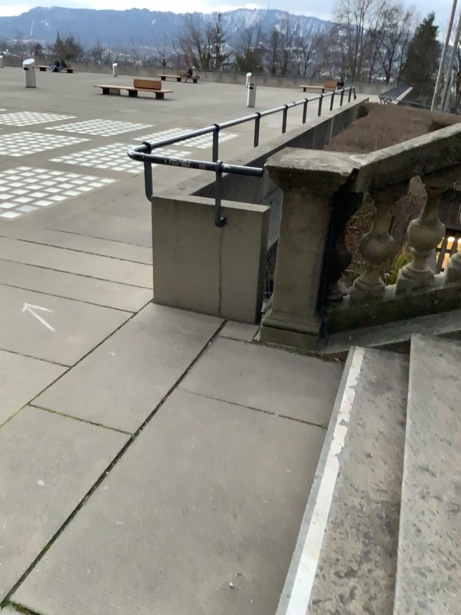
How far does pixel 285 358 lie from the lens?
10.3 ft

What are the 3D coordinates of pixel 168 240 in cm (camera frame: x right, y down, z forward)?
(-42, -41, 347)

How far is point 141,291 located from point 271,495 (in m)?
2.10

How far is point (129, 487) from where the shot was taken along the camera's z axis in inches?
83.3

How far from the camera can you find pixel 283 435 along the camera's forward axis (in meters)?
2.48

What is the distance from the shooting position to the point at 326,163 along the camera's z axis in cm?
275

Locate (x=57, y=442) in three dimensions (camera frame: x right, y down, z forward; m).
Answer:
(-0.78, 0.64, 2.32)

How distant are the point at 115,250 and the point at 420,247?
2642 millimetres

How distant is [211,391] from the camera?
9.12 feet

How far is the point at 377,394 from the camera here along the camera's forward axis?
2.61m

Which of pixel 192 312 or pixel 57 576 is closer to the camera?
pixel 57 576

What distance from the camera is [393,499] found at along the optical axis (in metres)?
1.96

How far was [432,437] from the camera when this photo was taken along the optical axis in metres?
2.07

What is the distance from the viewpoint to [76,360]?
2943 mm

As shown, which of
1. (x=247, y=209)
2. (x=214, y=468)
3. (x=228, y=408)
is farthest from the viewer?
(x=247, y=209)

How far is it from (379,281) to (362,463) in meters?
1.37

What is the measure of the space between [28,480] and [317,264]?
6.16 ft

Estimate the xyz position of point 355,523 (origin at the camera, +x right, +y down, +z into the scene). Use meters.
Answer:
(0.46, 0.81, 1.86)

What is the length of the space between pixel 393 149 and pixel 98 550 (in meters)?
2.37

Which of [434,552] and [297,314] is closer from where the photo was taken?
[434,552]

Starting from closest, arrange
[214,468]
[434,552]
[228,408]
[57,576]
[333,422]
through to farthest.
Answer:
[434,552] → [57,576] → [214,468] → [333,422] → [228,408]

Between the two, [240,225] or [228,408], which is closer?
[228,408]

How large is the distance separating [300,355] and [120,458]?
135 centimetres
